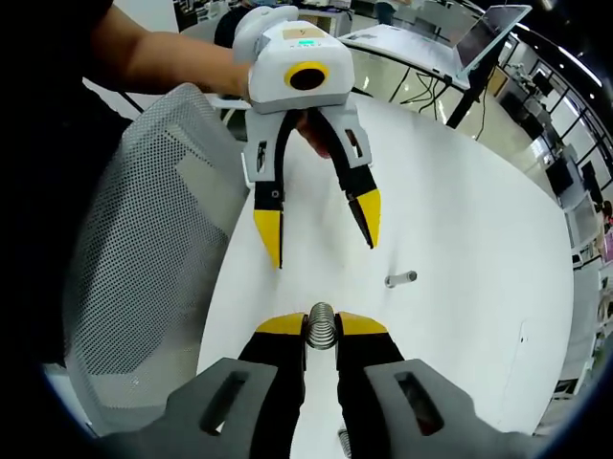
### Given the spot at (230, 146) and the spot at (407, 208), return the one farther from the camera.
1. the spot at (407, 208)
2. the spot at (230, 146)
1. the spot at (407, 208)

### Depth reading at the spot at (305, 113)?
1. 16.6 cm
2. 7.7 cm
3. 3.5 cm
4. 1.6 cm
1. 16.6 cm

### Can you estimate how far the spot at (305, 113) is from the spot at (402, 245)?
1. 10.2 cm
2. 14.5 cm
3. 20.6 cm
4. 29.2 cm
3. 20.6 cm

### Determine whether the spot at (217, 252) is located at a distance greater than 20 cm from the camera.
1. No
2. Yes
2. Yes

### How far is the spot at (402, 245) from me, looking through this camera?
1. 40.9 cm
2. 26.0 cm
2. 26.0 cm

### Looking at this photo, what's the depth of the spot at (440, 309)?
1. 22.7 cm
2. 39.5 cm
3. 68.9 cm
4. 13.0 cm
1. 22.7 cm

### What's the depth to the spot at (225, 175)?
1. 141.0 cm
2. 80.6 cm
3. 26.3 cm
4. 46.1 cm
3. 26.3 cm

